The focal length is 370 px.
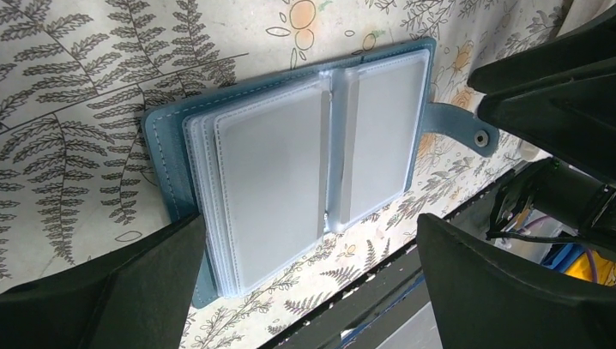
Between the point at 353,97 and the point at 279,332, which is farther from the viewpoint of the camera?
the point at 279,332

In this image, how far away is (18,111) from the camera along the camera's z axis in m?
0.104

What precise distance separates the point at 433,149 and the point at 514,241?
14.84 inches

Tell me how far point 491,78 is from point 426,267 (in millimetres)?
163

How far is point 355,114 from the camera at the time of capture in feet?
0.571

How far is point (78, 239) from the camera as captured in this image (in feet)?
0.433

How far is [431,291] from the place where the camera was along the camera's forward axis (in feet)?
0.425

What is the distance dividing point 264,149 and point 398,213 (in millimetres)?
157

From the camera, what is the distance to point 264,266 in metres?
0.180

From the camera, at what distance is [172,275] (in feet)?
0.378

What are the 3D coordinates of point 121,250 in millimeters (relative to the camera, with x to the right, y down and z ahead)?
(-51, 21, 102)

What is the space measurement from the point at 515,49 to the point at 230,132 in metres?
0.243

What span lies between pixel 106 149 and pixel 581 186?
0.468m

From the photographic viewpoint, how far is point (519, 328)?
0.245ft

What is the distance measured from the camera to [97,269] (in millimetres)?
87

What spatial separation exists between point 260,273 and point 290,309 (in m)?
0.074

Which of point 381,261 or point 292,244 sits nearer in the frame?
point 292,244

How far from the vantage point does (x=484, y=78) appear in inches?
9.47

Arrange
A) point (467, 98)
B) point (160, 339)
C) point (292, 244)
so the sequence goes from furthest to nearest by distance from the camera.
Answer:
1. point (467, 98)
2. point (292, 244)
3. point (160, 339)

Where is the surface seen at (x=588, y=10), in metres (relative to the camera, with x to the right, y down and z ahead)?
(0.218, -0.127, 0.276)

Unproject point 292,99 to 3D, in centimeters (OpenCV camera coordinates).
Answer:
(-0.6, -3.0, 14.8)

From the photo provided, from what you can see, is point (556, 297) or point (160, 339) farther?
point (160, 339)

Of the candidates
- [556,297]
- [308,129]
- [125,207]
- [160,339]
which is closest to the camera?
[556,297]
